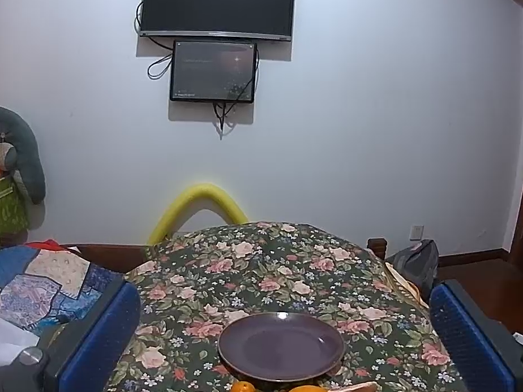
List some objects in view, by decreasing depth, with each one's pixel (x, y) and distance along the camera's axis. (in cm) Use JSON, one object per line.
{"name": "yellow foam tube", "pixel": [231, 211], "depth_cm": 173.3}
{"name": "small black monitor", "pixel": [211, 70], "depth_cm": 151.7}
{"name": "purple plate", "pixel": [283, 347], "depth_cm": 50.2}

